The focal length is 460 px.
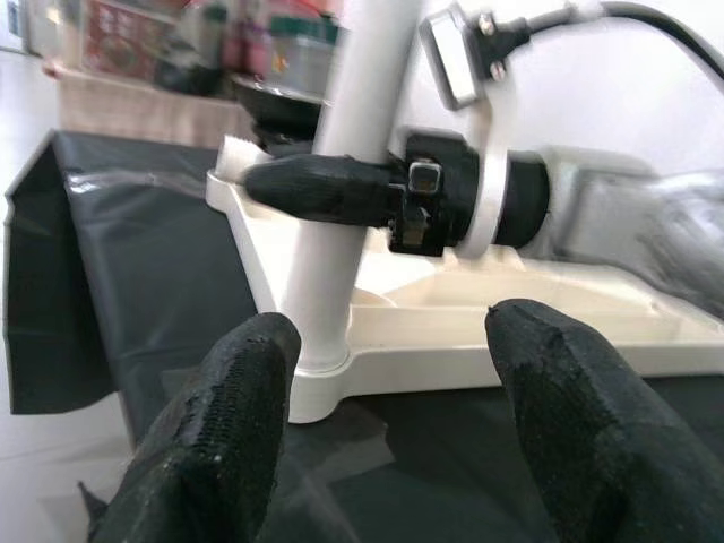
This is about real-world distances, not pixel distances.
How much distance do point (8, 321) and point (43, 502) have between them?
1.166ft

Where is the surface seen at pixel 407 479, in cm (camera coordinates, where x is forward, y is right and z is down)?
(24.3, 2.2, 11.1)

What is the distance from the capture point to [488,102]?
198 mm

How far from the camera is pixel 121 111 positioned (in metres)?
1.256

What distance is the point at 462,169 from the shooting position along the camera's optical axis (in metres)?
0.205

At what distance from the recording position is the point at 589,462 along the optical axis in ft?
0.204

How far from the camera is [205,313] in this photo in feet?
1.110

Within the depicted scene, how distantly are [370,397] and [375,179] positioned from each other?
15.3 centimetres

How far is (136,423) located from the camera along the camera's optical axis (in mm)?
240

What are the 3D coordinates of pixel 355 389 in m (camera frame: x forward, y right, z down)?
(0.282, -0.007, 0.074)

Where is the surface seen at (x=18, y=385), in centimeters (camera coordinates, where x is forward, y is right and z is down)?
(80.5, -61.2, 20.3)

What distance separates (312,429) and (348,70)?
0.616ft

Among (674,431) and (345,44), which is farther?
(345,44)

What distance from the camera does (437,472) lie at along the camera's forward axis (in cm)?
25.2

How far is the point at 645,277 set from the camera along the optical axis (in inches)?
8.24

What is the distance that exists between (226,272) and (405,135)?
246mm

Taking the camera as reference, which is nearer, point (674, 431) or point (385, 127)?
point (674, 431)

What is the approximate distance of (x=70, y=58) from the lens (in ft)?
3.959

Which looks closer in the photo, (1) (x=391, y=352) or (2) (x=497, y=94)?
(2) (x=497, y=94)

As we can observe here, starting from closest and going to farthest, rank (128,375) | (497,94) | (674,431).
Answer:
(674,431)
(497,94)
(128,375)

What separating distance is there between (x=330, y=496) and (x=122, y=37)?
138.1 cm

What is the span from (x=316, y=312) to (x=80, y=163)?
476mm

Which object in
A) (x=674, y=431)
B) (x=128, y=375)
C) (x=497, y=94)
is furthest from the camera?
(x=128, y=375)
